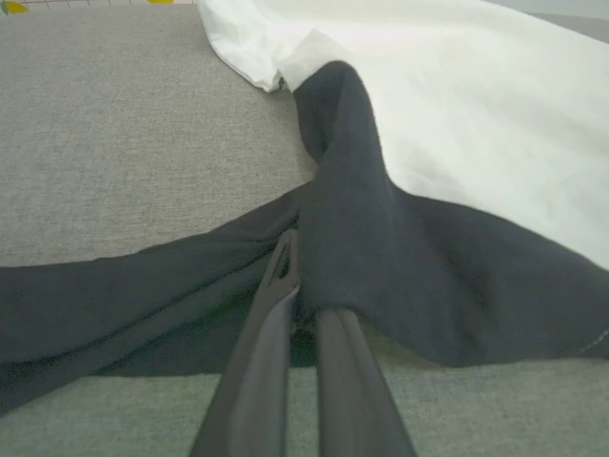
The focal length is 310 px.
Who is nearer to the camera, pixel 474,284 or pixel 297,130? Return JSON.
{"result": "pixel 474,284"}
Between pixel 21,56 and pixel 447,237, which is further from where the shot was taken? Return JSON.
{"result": "pixel 21,56"}
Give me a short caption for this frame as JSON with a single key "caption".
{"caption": "Gripper jaws at a crumpled black and white cloth on a grey surface"}
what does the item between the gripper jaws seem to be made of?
It looks like soft, flexible fabric.
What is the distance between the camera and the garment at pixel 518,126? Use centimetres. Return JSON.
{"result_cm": 19.4}
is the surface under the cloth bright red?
No, the surface under the cloth is grey, not bright red.
